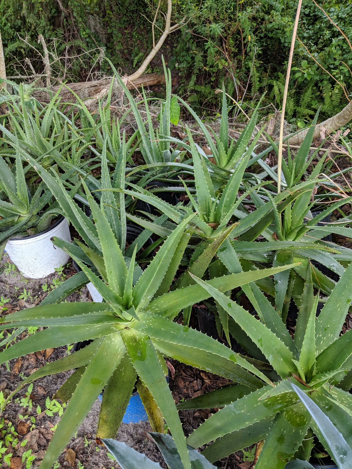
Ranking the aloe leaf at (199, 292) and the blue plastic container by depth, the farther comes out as the blue plastic container.
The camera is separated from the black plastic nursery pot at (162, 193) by 1.61 m.
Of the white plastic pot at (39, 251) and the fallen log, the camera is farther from the fallen log.
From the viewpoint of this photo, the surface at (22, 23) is 3.78 m away.
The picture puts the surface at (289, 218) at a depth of 1.10 m.
